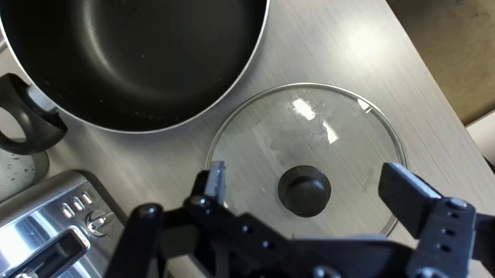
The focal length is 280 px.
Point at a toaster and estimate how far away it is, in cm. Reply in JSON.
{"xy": [62, 218], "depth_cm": 32.2}
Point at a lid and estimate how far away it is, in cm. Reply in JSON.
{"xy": [306, 141], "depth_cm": 35.8}
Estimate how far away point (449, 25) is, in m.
1.145
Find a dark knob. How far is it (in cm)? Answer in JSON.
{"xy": [304, 189], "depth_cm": 30.4}
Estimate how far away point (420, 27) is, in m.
1.157
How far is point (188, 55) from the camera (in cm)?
35.7
